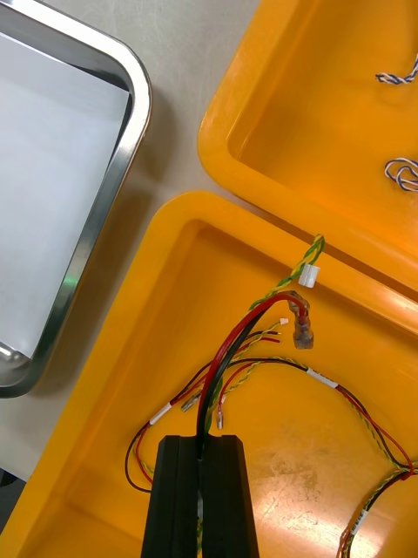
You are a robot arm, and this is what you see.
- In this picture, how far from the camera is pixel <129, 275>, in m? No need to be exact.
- Approximately 0.19 metres.
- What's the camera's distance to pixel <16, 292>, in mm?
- Approximately 264 millimetres.
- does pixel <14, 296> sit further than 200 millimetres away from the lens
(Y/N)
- Y.
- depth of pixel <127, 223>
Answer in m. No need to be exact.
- Approximately 0.25 metres.
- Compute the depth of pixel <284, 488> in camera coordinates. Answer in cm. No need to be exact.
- Approximately 27 centimetres.
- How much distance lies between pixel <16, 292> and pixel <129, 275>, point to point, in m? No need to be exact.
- Approximately 0.13 metres.
